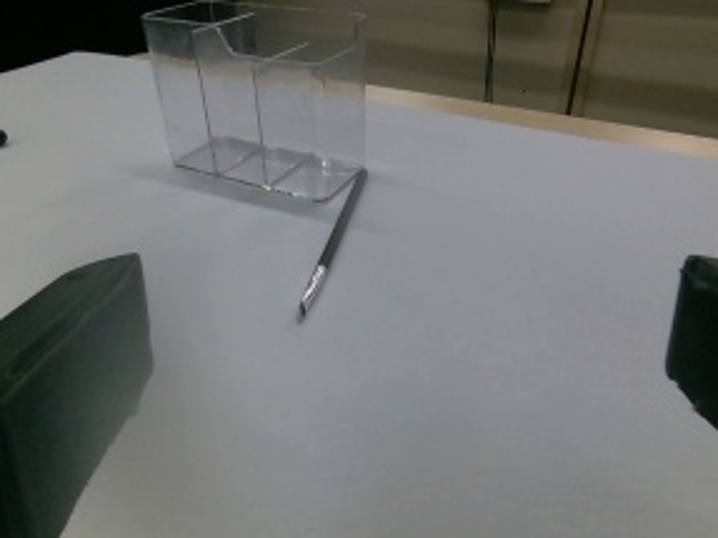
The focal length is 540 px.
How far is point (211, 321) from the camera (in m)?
0.24
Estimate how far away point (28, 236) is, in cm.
30.4
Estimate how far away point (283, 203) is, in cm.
33.1
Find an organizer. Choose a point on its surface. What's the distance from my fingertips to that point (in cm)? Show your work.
Where the fingertips would meet: pixel (401, 277), depth ≈ 11.2 cm
Organizer: pixel (258, 63), depth ≈ 29.9 cm
Ahead = object depth - fingertip depth = 29.9 - 11.2 = 18.7 cm
Right of the fingertips ≈ -6.4 cm
Down from the fingertips ≈ -10.4 cm
Distance = √(ahead² + right² + down²) = √(18.7² + (-6.4)² + (-10.4)²) = 22.3 cm
